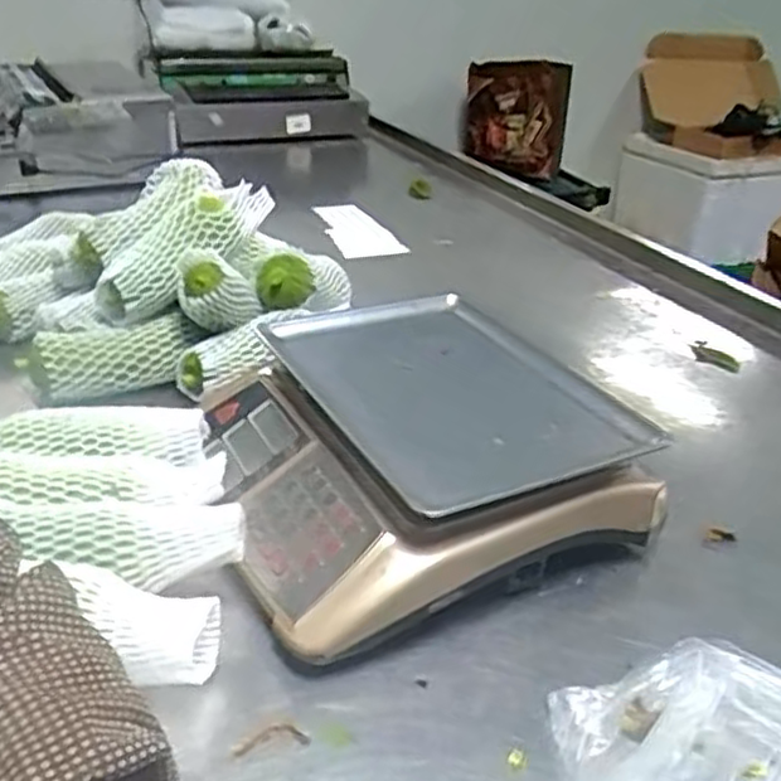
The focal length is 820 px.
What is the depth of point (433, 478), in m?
0.694
